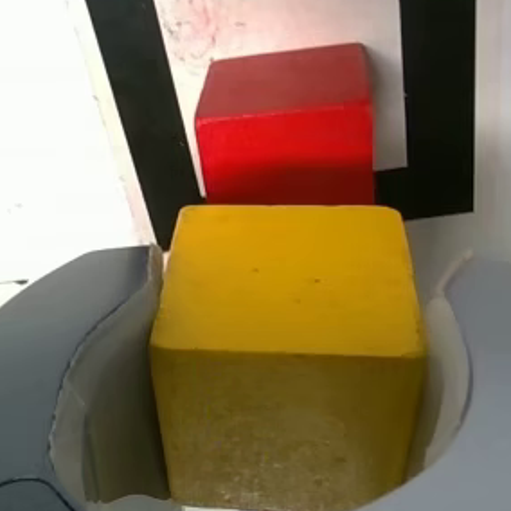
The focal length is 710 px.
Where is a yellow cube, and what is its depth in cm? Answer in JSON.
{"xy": [286, 353], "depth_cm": 10.1}
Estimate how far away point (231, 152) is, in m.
0.164
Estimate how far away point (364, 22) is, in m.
0.180
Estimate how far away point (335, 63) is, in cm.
17.4
